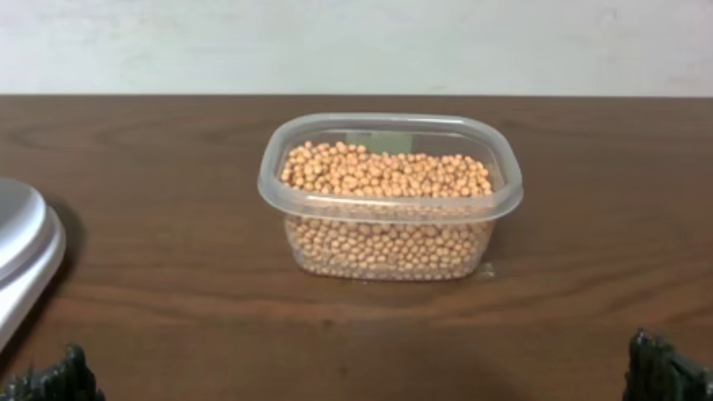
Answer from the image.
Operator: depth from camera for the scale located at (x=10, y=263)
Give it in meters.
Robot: roughly 0.303 m
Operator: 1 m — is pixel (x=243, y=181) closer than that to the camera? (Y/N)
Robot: Y
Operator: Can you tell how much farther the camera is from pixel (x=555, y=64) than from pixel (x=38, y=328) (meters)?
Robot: roughly 0.290 m
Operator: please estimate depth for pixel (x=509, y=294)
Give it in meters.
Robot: roughly 0.340 m
